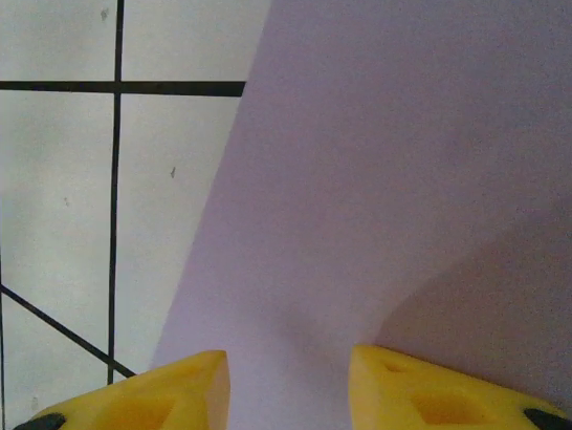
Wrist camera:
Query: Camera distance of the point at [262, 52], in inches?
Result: 4.0 inches
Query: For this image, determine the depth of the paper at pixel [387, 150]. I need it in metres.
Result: 0.086 metres
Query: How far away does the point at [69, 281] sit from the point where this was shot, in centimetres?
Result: 16.7 centimetres
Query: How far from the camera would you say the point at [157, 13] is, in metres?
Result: 0.123 metres
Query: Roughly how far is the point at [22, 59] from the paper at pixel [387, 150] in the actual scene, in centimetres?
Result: 16.9 centimetres
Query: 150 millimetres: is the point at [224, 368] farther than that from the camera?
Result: no
